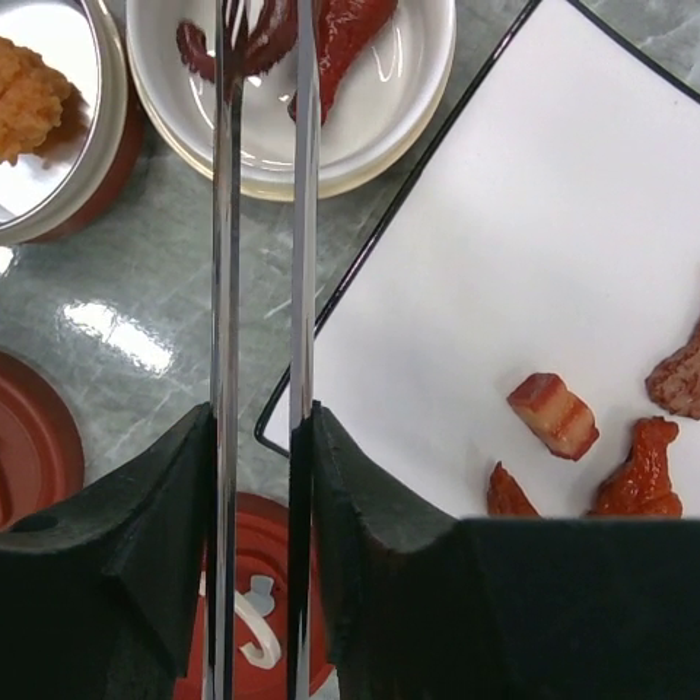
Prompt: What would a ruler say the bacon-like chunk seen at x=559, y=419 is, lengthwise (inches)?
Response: approx. 1.5 in

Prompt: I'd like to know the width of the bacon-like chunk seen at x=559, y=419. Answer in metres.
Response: approx. 0.023 m

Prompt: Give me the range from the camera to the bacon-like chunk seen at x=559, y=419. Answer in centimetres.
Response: approx. 24.0 cm

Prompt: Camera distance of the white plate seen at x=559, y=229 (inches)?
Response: approx. 9.4 in

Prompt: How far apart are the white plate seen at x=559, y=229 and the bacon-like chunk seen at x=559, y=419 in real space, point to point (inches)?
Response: approx. 3.1 in

